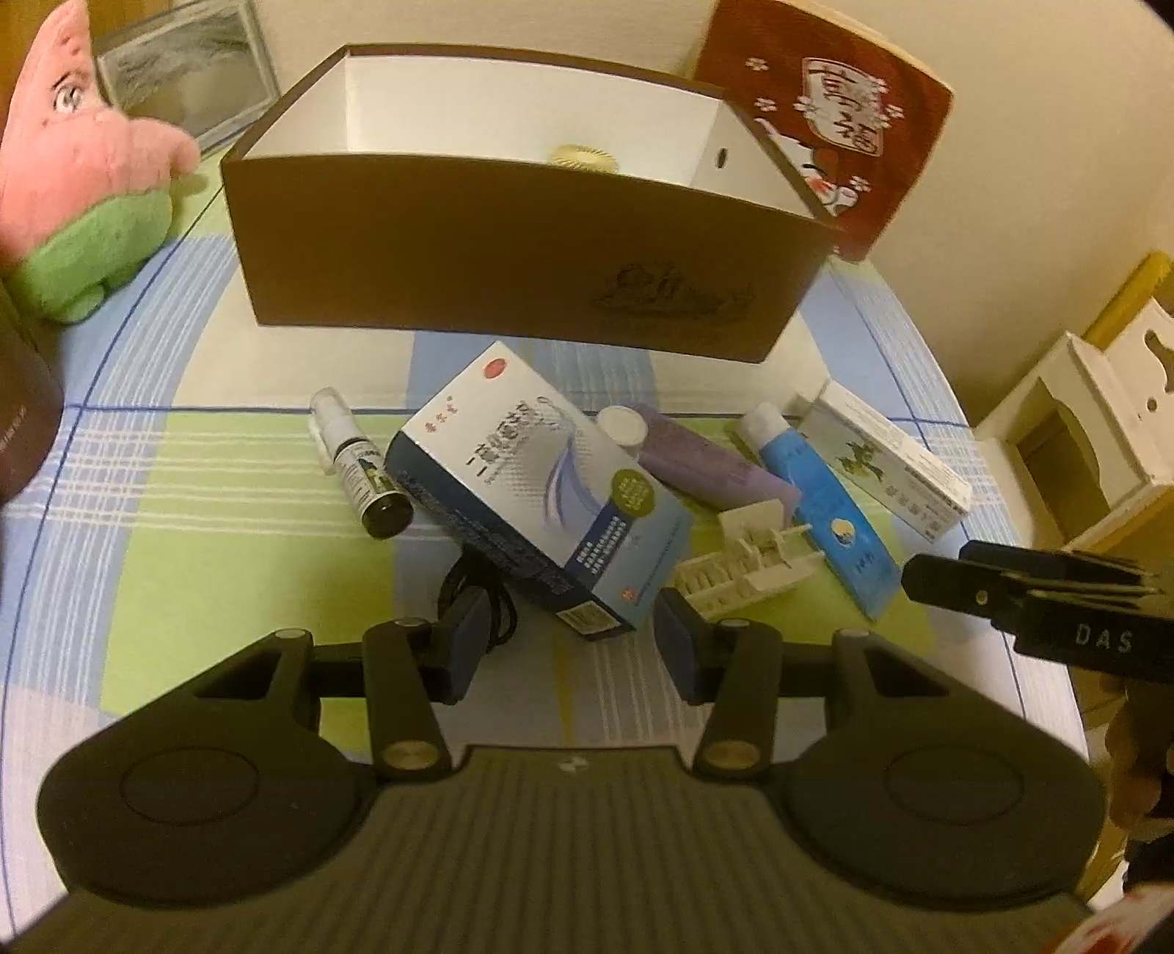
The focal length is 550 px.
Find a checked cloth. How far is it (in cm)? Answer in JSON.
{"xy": [221, 514], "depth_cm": 23.1}
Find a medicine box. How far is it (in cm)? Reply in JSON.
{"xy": [540, 489], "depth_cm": 21.0}
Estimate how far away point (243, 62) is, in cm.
37.9
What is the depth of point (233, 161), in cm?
20.2
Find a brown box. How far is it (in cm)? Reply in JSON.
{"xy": [514, 243], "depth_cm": 26.9}
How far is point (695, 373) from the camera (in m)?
0.344
